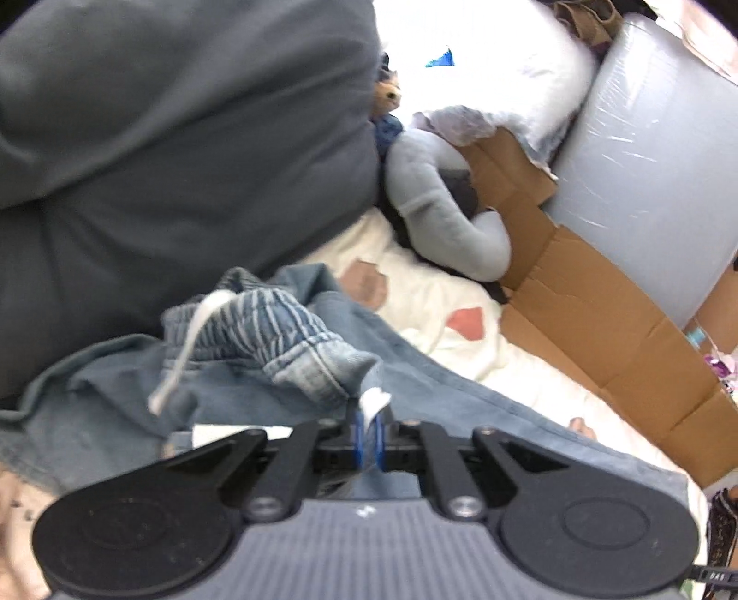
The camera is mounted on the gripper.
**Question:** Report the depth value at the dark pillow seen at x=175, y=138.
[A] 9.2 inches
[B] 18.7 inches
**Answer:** A

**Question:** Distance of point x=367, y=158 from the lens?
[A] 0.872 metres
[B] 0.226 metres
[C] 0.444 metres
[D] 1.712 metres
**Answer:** C

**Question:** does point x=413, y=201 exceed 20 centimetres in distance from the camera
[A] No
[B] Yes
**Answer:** B

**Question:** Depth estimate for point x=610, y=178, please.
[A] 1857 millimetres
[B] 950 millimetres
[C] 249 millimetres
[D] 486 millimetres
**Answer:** D

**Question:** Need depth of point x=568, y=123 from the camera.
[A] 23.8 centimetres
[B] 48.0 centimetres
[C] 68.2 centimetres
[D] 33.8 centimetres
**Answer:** B

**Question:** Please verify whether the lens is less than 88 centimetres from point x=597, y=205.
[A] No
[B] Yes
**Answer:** B

